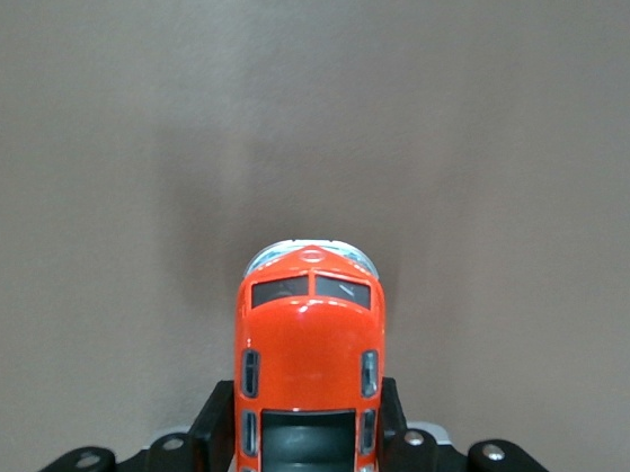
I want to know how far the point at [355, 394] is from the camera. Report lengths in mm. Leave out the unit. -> 124
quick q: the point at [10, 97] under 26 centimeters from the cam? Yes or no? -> Yes
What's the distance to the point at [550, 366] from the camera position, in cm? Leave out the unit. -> 19.8
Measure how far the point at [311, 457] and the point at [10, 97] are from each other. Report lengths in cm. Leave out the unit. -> 16.6
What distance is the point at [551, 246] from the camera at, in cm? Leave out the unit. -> 19.1
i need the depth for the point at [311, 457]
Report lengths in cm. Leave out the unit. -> 12.2
